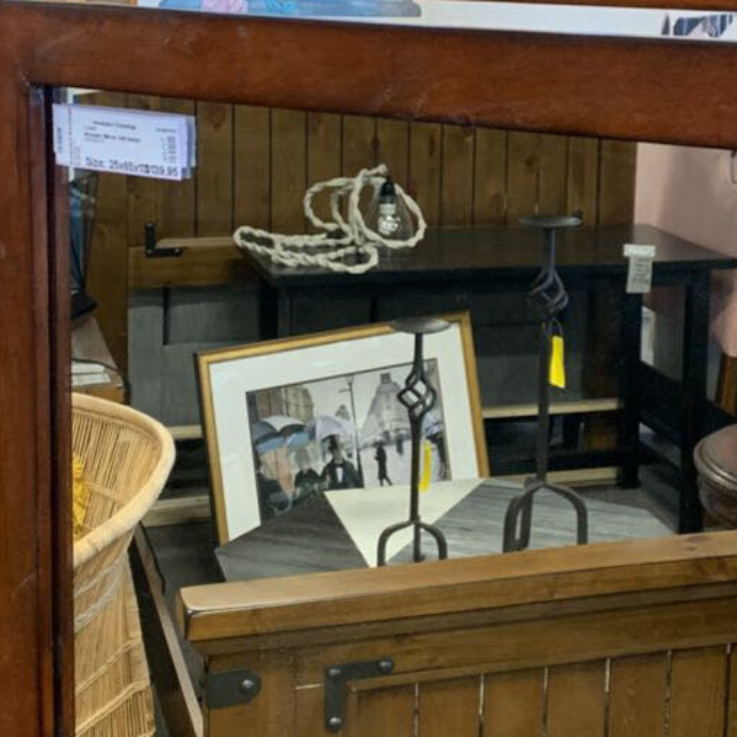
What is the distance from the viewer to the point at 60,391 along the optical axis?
98cm

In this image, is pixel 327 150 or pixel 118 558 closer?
pixel 327 150

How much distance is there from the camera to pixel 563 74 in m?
0.69

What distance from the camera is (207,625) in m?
0.89

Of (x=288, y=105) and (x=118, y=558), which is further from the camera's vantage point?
(x=118, y=558)

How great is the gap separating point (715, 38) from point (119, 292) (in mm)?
442

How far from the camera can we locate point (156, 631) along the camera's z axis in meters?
0.95

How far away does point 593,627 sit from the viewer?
31.2 inches

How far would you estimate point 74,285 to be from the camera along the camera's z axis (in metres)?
0.95

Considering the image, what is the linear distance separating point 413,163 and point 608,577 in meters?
0.26

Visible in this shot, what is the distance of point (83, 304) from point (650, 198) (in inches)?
16.2

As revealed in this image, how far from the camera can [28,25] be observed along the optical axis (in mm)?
902

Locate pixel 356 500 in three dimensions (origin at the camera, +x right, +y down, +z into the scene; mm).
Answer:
(-6, 79, 859)

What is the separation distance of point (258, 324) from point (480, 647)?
0.23m

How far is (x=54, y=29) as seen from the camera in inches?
35.2

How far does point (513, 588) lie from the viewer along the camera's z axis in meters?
0.81

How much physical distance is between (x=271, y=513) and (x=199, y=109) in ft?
0.82

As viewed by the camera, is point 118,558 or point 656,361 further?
point 118,558

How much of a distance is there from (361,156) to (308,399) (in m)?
0.15

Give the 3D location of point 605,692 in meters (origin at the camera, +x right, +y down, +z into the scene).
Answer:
(0.13, 0.18, 0.80)

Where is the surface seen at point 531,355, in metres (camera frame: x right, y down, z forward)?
(0.09, -0.01, 0.81)
